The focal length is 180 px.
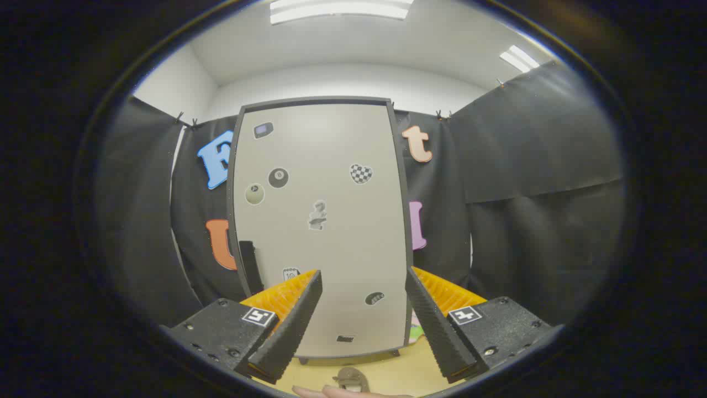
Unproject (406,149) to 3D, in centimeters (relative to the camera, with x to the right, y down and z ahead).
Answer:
(26.8, -33.0, 94.5)

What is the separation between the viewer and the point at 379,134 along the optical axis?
382 millimetres

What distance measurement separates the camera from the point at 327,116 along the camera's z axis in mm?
369

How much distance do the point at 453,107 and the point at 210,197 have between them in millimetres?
2144

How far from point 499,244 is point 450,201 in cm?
43.4

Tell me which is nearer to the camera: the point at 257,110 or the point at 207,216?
the point at 257,110

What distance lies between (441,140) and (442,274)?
962 mm

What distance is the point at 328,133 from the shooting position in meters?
0.36

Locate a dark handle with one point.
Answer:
(249, 265)

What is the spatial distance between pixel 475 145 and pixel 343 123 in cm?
89.1

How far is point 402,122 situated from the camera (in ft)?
3.17

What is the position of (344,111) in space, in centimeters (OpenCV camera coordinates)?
(-3.3, -24.5, 37.9)

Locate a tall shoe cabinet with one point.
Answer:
(320, 221)

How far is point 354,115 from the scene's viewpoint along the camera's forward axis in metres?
0.38

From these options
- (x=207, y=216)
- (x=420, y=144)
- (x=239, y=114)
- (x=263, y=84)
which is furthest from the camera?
(x=263, y=84)

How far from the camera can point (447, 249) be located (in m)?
0.93

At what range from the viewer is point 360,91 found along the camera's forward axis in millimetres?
1260

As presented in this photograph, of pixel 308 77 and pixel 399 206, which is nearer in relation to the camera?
pixel 399 206

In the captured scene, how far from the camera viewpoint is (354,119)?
14.89 inches
